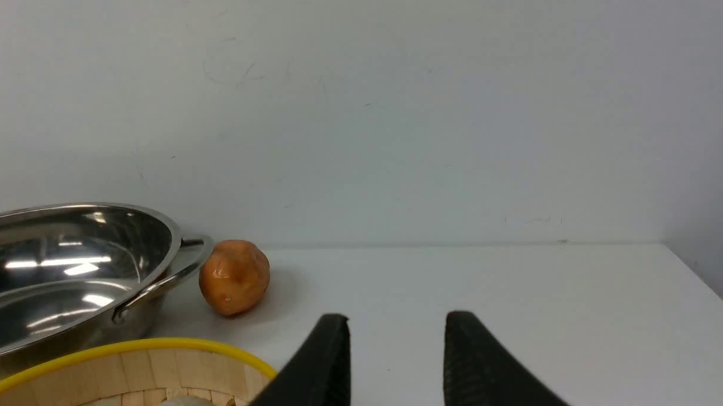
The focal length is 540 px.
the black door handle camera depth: No black door handle in view
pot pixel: [66, 268]
